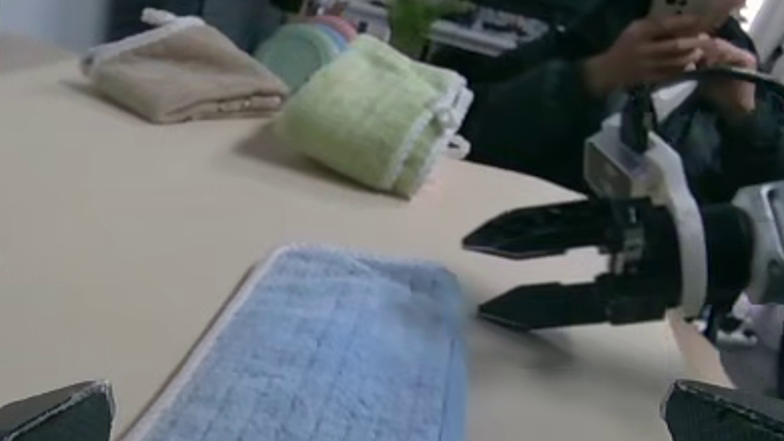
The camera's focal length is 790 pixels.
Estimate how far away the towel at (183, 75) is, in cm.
71.9
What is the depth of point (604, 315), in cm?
42.2
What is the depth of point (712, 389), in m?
0.094
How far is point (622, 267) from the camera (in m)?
0.398
